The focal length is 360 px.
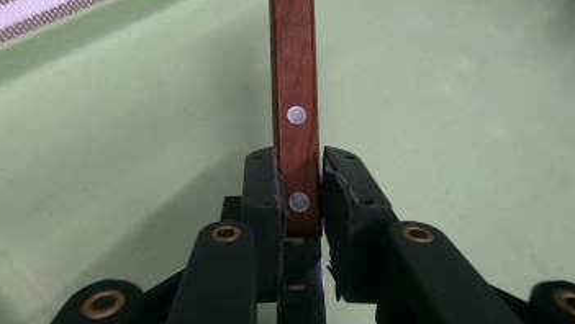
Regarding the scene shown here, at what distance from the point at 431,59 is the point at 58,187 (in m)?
0.19

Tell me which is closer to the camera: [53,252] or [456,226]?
[53,252]

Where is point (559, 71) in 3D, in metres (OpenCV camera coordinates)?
(0.168, -0.056, 0.227)

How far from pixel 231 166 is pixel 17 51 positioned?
0.287ft

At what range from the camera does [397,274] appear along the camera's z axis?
0.216ft

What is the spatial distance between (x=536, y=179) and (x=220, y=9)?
0.17 meters

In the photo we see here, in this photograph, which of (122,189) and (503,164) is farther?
(503,164)

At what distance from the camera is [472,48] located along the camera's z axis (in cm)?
21.3

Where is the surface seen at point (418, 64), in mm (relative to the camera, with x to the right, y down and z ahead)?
(70, -52, 192)

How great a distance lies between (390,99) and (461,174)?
1.86 inches

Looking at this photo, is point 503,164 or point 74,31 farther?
point 503,164

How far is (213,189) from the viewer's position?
0.424ft

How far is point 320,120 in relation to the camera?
0.515 feet

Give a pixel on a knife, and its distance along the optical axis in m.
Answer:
[294, 82], 0.097 m

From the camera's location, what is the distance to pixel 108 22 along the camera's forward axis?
142mm

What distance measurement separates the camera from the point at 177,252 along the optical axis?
11.6cm

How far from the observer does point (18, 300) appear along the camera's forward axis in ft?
0.32

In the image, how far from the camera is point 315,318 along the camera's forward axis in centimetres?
8.4
